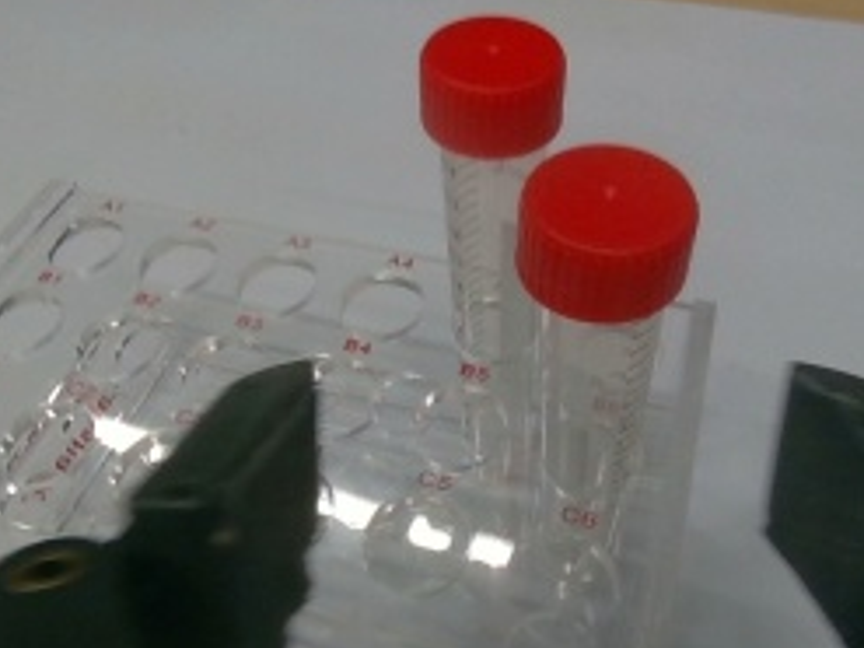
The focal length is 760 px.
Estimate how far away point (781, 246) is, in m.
0.255
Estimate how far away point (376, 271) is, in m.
0.160
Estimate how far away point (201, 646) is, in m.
0.070
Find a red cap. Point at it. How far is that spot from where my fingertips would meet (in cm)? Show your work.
Where the fingertips would meet: at (531, 418), depth ≈ 11.2 cm
Red cap: at (491, 57), depth ≈ 10.4 cm
Ahead = object depth - fingertip depth = 10.4 - 11.2 = -0.8 cm
Right of the fingertips ≈ -0.6 cm
Down from the fingertips ≈ -5.0 cm
Straight-line distance = √(ahead² + right² + down²) = √((-0.8)² + (-0.6)² + (-5.0)²) = 5.1 cm
